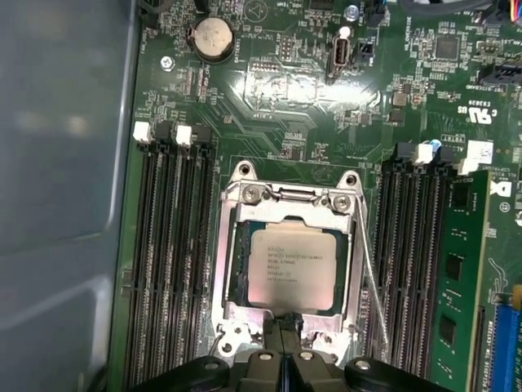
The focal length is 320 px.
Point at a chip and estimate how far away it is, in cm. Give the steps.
Position in the image: (446, 51)
Edge pixels: (446, 58), (448, 36)
Size in the image = √((448 - 446)² + (58 - 36)²) = 22 px
Physical size ≈ 1.2 cm
Distance = focal length × physical size / size in the image = 320 × 1.2 / 22 = 17.5 cm
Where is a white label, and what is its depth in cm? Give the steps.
Position in the image: (479, 150)
Edge pixels: (467, 150), (492, 153)
Size in the image = √((492 - 467)² + (153 - 150)²) = 25 px
Physical size ≈ 1.4 cm
Distance = focal length × physical size / size in the image = 320 × 1.4 / 25 = 17.9 cm
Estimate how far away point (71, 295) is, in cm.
14.0
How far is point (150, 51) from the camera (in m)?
0.174
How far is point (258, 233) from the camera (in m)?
0.164
